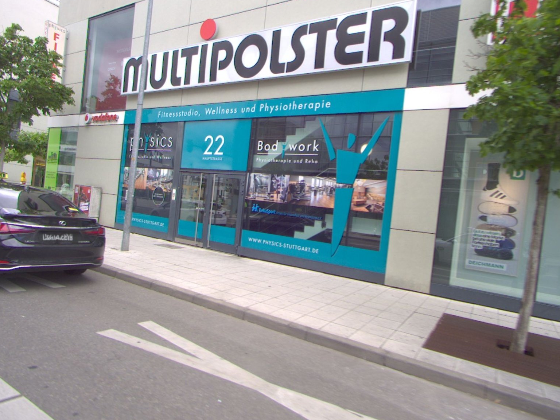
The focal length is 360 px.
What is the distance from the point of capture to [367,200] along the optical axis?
26.6 feet

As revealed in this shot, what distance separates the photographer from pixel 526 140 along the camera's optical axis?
13.7ft

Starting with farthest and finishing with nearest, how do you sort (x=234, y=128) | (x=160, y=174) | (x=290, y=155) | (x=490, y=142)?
(x=160, y=174), (x=234, y=128), (x=290, y=155), (x=490, y=142)

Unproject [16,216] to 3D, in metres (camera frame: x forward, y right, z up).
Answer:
(4.92, -3.57, -0.08)

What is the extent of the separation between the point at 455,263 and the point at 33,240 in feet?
25.2

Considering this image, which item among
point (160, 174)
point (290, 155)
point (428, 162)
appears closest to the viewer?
point (428, 162)

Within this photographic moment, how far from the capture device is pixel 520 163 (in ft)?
14.5

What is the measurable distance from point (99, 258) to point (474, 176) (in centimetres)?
780

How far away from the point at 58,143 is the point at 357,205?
13.6m

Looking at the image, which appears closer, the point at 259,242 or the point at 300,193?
the point at 300,193

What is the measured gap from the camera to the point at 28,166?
95.0ft

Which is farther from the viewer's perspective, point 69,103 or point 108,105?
point 108,105

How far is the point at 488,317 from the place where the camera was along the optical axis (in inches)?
238

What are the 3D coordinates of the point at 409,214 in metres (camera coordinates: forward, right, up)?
(7.59, 2.74, -0.10)

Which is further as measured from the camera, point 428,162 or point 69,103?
point 69,103

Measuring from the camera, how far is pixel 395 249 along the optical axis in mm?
7677

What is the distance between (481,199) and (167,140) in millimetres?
9218

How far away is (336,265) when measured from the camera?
839 centimetres

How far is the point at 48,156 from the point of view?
15866mm

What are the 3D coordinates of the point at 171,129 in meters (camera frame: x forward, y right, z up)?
(11.69, -3.50, 2.50)

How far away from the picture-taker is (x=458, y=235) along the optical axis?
7544 millimetres

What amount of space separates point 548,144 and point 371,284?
448 centimetres

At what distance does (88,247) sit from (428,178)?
640 cm
